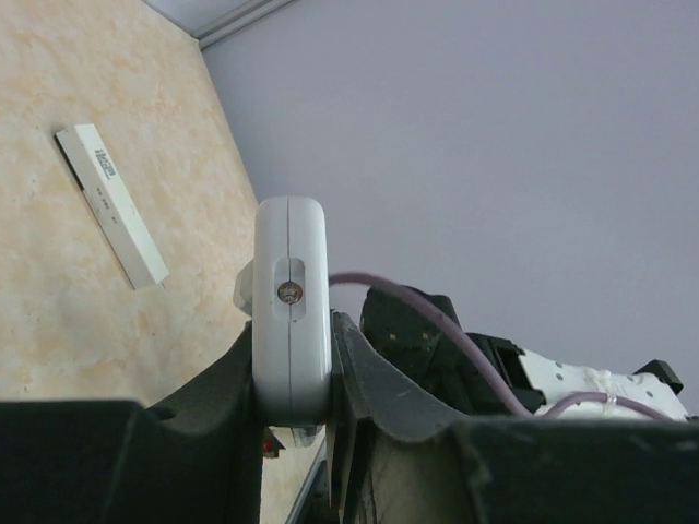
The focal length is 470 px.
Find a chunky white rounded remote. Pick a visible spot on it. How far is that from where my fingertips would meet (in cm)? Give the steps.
Where the fingertips would meet: at (302, 323), depth ≈ 14.9 cm
Chunky white rounded remote: at (289, 292), depth ≈ 10.3 cm
Ahead = object depth - fingertip depth = 10.3 - 14.9 = -4.6 cm
Right of the fingertips ≈ -0.3 cm
Down from the fingertips ≈ -1.3 cm
Straight-line distance = √(ahead² + right² + down²) = √((-4.6)² + (-0.3)² + (-1.3)²) = 4.8 cm
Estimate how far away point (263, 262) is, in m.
0.105
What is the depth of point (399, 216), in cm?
83.4
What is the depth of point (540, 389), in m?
0.381
